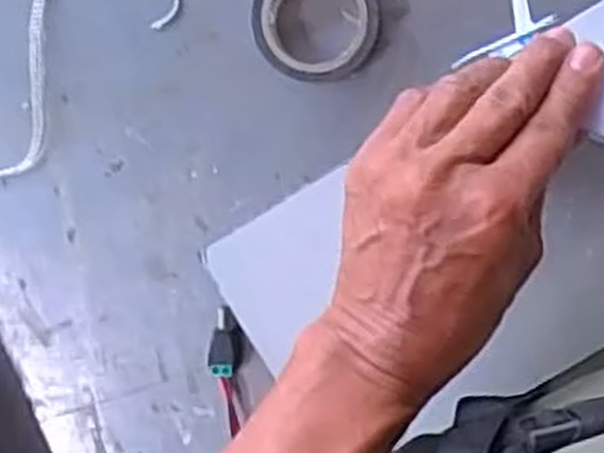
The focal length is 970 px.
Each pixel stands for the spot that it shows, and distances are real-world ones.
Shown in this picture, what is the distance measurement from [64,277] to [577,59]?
0.27 m

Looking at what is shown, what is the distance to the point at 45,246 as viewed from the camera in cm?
49.1

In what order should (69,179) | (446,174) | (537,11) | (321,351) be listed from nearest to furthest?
1. (446,174)
2. (321,351)
3. (537,11)
4. (69,179)

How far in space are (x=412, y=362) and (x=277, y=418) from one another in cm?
5.5

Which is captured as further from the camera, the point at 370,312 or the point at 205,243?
the point at 205,243

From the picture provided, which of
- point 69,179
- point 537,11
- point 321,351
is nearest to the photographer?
point 321,351

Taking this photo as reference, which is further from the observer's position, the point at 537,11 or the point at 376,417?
the point at 537,11

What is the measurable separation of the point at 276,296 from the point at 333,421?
0.380 feet

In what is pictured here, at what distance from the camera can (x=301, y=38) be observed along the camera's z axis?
17.98 inches

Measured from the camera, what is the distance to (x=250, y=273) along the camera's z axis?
1.545ft

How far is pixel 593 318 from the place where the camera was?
1.490 ft

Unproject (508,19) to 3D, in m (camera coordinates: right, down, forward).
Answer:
(0.095, -0.096, 0.441)

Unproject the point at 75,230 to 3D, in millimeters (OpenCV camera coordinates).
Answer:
(-110, 2, 488)

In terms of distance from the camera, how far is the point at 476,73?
38.5cm

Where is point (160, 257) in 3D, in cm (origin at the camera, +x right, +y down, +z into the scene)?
(-6.8, 1.5, 48.3)

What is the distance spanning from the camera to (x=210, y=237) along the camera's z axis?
1.552 feet

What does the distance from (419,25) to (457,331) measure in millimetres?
157

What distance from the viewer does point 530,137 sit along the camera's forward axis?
366mm

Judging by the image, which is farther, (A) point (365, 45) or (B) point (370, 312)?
(A) point (365, 45)

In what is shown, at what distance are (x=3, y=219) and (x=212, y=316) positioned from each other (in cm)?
11.4

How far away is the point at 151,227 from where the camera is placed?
48.1 cm

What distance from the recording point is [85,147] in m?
0.48

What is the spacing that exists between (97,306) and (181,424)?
0.07 meters
